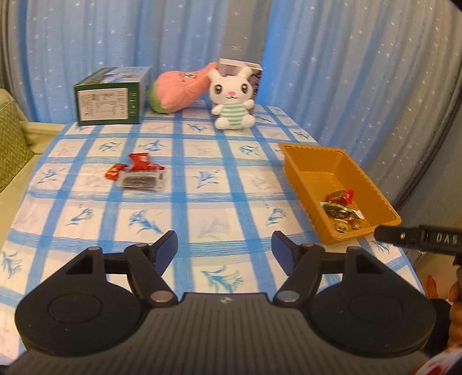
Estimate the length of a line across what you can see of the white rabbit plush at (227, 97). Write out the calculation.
Actual span ≈ 11.6 cm
Edges: (211, 99), (251, 96)
Span in pixels = √((251 - 211)² + (99 - 96)²) = 40 px
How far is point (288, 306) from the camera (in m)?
0.056
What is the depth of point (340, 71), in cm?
74.2
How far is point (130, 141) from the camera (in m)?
0.506
